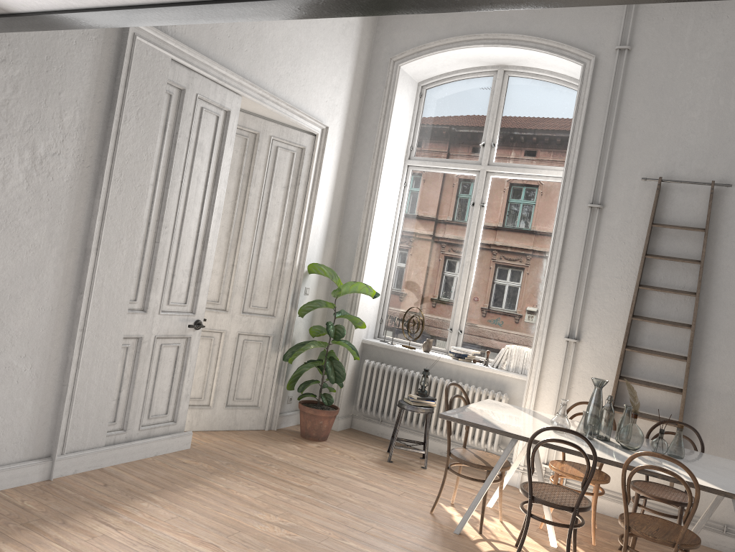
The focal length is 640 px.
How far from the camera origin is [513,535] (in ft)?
14.4

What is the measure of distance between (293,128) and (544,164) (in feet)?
8.01

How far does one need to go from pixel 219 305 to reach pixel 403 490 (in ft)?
7.25

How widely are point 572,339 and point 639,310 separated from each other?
587 millimetres

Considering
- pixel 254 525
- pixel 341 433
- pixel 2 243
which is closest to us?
pixel 2 243

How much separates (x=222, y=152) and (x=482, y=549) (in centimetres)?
340

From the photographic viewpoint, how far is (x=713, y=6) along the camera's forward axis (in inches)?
203

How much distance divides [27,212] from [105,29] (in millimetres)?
1207

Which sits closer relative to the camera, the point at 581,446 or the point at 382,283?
the point at 581,446

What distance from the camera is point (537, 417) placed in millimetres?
4709

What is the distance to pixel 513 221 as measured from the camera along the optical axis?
6.29 meters

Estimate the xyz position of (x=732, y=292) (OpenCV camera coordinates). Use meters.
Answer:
(2.83, 0.08, 4.94)

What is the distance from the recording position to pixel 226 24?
15.5 ft

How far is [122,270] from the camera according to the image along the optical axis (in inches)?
167

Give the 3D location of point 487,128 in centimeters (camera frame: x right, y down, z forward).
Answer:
(122, -155, 644)

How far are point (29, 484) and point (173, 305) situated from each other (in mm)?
1501

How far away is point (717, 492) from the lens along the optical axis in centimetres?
344

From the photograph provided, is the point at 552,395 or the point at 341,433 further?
the point at 341,433

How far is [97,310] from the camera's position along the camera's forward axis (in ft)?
13.5

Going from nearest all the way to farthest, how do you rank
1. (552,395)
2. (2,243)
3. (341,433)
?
(2,243), (552,395), (341,433)

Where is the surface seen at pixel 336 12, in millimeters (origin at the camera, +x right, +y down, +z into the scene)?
(-106, -913, 2165)

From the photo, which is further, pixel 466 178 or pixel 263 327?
pixel 466 178

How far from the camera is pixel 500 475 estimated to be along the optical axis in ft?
15.1
